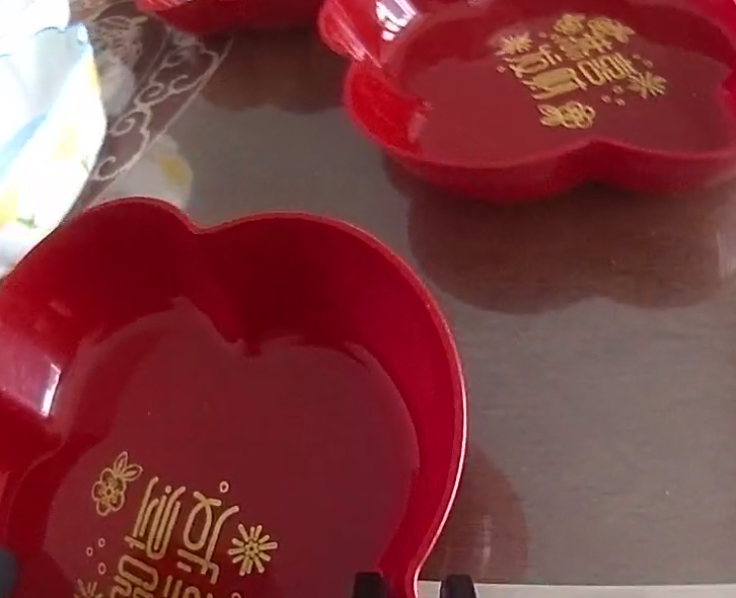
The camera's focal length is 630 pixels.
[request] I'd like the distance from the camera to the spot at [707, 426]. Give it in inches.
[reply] 5.8
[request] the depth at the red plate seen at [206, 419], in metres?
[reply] 0.157
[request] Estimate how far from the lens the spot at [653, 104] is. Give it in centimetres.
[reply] 20.1
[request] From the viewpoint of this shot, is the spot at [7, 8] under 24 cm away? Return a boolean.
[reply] false
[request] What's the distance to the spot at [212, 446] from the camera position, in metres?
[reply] 0.154
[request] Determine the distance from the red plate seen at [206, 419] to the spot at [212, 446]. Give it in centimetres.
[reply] 0.8
